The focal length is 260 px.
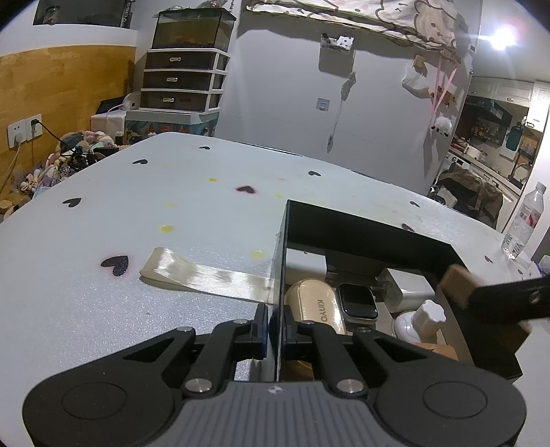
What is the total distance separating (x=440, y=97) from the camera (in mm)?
855

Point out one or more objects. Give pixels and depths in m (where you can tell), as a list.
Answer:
- water bottle (525,220)
- smartwatch (355,298): 0.230 m
- block (455,283)
- beige KINYO case (315,304): 0.177 m
- black open box (371,224): 0.244 m

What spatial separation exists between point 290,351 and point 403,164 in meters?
1.288

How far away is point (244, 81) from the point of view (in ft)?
3.316

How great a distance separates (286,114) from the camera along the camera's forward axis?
108.6 centimetres

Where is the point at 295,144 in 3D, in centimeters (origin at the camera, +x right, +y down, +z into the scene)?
(10.0, -51.2, 115.6)

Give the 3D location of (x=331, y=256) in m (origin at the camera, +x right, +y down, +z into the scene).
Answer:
(0.059, 0.006, 0.263)

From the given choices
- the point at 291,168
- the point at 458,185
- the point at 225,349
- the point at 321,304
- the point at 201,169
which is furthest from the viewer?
the point at 458,185

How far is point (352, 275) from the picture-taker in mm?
266

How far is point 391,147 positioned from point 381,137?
72 mm

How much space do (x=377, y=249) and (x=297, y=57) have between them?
1089 millimetres

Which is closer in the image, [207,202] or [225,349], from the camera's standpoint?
[225,349]

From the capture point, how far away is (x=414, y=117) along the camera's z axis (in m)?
0.967

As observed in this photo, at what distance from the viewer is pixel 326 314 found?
172 millimetres

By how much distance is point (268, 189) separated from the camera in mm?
420

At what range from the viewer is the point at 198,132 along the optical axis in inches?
37.87

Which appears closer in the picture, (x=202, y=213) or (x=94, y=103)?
(x=202, y=213)

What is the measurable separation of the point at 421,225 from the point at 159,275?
475 mm
